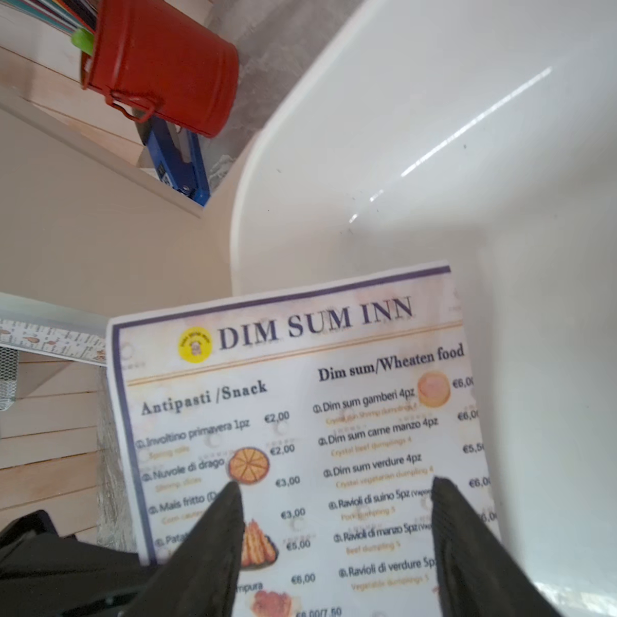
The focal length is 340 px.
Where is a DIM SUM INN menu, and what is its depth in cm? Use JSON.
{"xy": [304, 395], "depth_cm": 14.9}
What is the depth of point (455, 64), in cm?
13.2
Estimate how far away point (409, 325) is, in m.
0.149
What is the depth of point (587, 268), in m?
0.127
